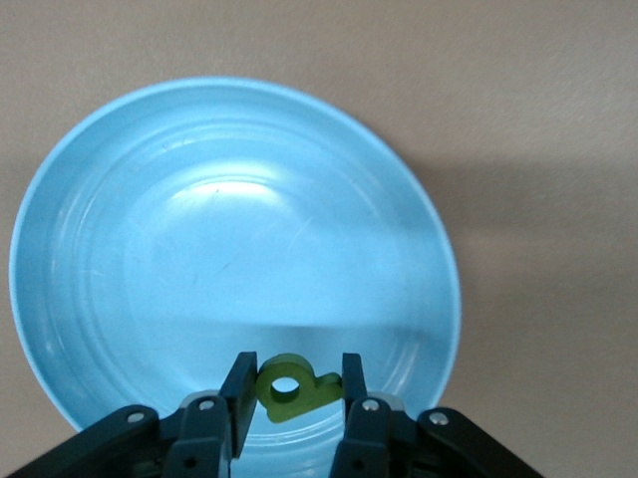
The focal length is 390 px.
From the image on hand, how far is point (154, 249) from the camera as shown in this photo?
0.614 feet

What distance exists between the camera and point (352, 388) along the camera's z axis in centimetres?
13.1

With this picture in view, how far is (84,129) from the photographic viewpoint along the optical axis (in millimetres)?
153

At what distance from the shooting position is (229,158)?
173 mm

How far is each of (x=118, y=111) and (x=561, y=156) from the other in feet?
0.614

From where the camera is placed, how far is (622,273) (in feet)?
0.584

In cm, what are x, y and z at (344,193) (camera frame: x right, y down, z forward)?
(1.0, -2.2, 17.3)

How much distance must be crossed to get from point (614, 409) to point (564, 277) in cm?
7.7

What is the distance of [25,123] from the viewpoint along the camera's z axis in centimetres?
18.2

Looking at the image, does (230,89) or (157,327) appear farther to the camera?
(157,327)

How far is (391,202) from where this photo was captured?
164mm

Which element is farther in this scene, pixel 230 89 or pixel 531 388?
pixel 531 388

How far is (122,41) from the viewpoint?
0.561 ft

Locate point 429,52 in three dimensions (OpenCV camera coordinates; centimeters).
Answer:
(4.5, -8.1, 16.3)

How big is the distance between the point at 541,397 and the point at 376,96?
170mm

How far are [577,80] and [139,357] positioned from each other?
0.243 meters

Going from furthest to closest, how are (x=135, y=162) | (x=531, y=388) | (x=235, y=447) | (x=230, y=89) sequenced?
1. (x=531, y=388)
2. (x=135, y=162)
3. (x=230, y=89)
4. (x=235, y=447)

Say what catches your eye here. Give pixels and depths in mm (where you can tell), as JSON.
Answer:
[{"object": "blue plate", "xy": [200, 200], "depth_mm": 180}, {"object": "green p-like letter", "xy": [291, 387]}]
